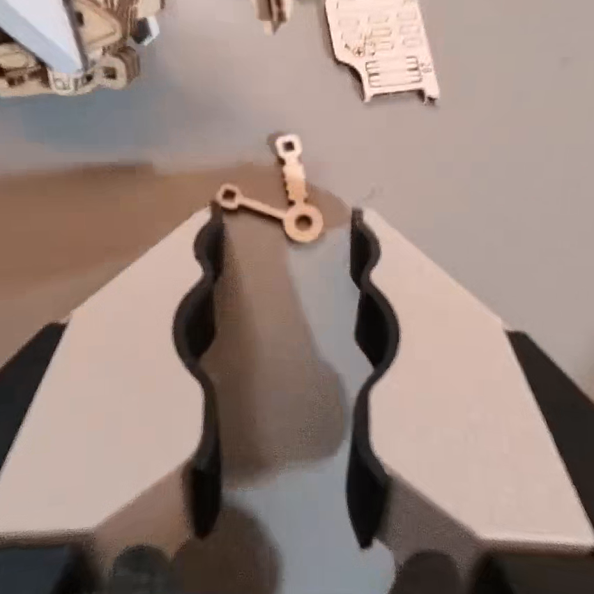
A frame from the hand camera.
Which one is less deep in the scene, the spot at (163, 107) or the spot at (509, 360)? the spot at (509, 360)
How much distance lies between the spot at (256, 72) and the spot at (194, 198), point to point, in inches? 1.7 inches
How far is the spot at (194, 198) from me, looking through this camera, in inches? 6.2 inches
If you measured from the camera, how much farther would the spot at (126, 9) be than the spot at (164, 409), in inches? 2.0 inches
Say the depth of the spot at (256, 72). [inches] 6.4 inches
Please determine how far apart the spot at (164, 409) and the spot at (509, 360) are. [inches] 2.1 inches
